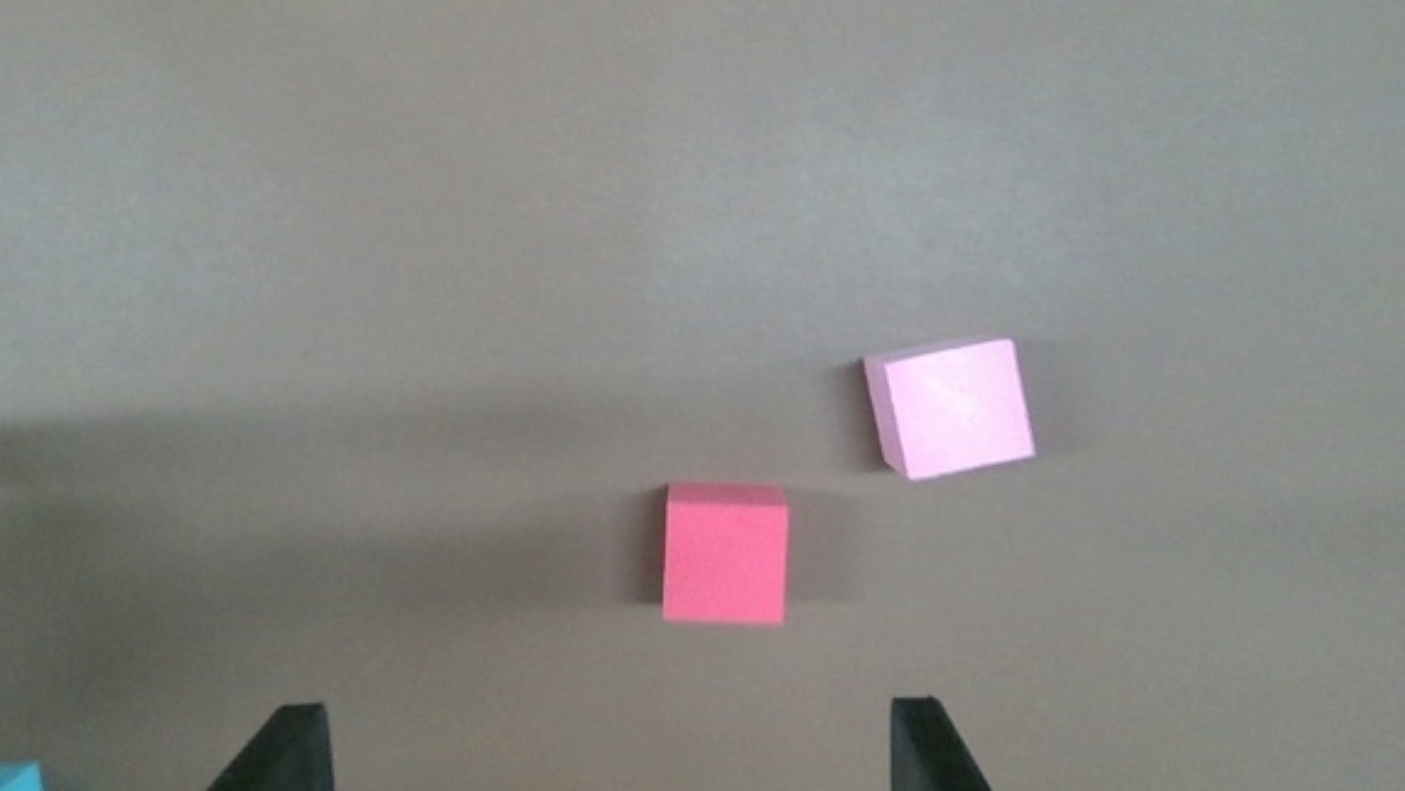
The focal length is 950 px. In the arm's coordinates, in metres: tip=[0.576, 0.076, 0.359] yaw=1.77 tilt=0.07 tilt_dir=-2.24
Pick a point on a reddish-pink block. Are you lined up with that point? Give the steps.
Reddish-pink block: pixel (728, 534)
Going straight down, the gripper lands at: (681, 436)
Gap right in the image ≈ 0.024 m
Gap up in the image ≈ -0.041 m
Image right, in the arm's axes = (cos(yaw), sin(yaw)) = (cos(1.77), sin(1.77)) = (-0.198, 0.980)
Image up, in the arm's axes = (-sin(yaw), cos(yaw)) = (-0.980, -0.198)
Move = gap right * image right + gap up * image up = 0.024 * (-0.198, 0.980) + (-0.041) * (-0.980, -0.198) = (0.035, 0.032) m
Goal = tip + move = (0.576, 0.076) + (0.035, 0.032) = (0.611, 0.108) m
Length of the move = sqrt(0.035^2 + 0.032^2) = 0.047 m
Lined up (within 0.02 m)? 0.047 >= 0.02, so no
